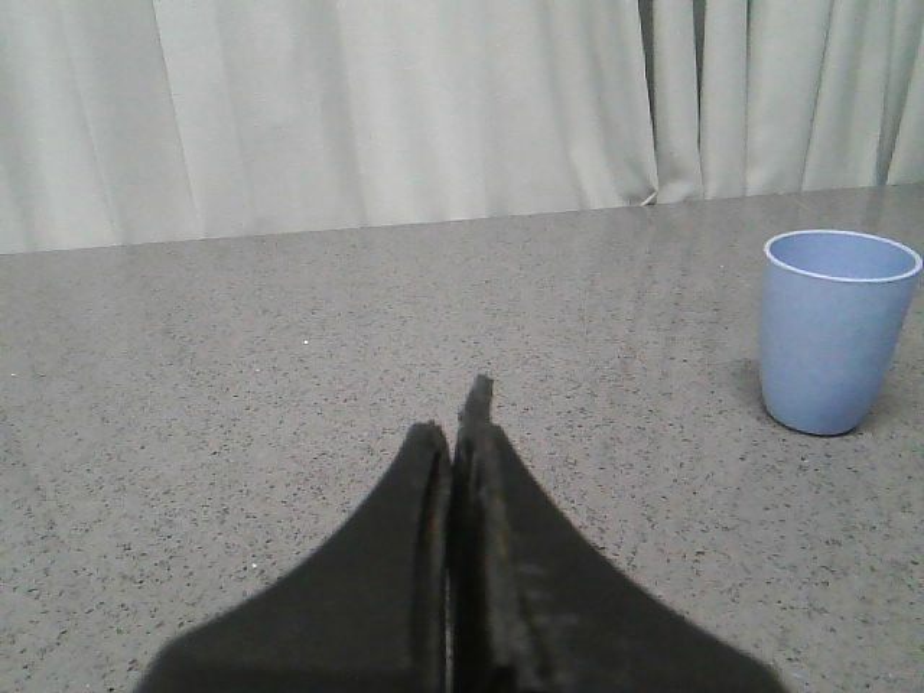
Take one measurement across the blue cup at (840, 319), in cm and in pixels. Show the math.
Physical size ≈ 12.1 cm
Edges: (834, 434), (845, 231)
Apparent size = √((845 − 834)² + (434 − 231)²) = 203 px
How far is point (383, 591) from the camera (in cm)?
6.8
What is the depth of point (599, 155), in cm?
82.0
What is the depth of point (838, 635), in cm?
29.8
